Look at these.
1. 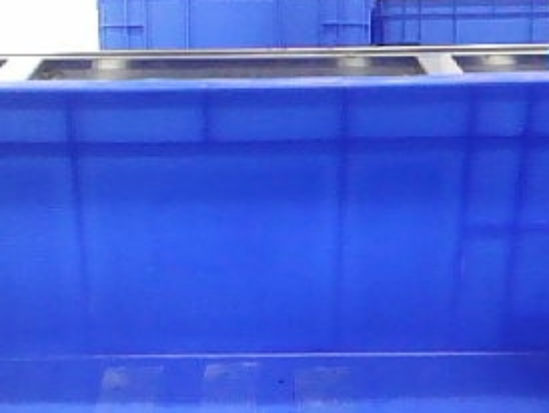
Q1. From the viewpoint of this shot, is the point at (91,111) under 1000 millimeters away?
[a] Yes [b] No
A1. a

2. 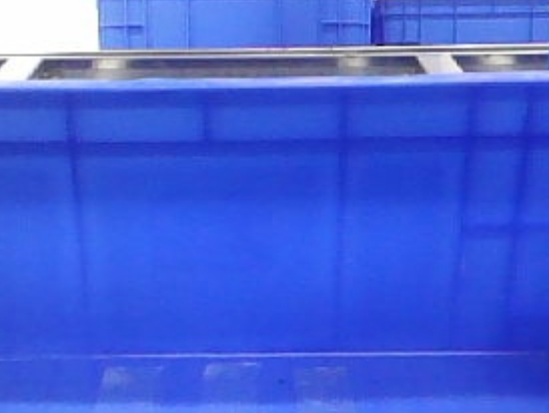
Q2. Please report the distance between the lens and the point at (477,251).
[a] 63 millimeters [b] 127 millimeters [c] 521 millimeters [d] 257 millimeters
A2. c

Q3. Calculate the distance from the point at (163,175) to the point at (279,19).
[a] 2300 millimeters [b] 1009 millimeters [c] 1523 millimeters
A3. b

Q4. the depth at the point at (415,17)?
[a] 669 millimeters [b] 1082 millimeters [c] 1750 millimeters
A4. c

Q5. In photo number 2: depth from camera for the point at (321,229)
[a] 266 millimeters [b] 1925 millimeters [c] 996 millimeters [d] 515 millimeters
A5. d

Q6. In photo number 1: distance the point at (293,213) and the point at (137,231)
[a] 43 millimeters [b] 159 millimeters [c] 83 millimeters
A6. c

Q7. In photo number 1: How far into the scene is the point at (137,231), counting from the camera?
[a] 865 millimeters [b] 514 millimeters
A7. b

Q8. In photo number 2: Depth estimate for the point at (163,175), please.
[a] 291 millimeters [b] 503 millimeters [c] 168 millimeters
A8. b

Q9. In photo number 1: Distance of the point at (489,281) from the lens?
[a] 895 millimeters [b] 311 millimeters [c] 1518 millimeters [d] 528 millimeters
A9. d

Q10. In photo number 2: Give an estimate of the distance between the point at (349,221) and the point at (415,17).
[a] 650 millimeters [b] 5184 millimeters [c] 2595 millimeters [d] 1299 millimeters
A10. d

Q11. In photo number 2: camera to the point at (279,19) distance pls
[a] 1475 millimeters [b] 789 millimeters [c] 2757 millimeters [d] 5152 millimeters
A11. a

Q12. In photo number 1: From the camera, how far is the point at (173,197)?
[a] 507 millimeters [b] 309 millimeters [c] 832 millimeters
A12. a

